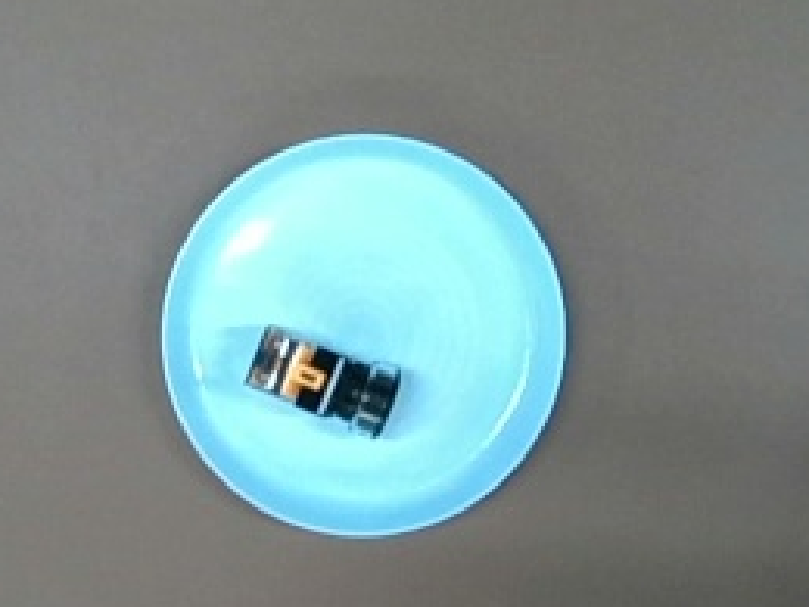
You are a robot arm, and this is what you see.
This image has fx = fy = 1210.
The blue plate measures 18.8 cm across.
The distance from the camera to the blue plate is 57.1 cm.
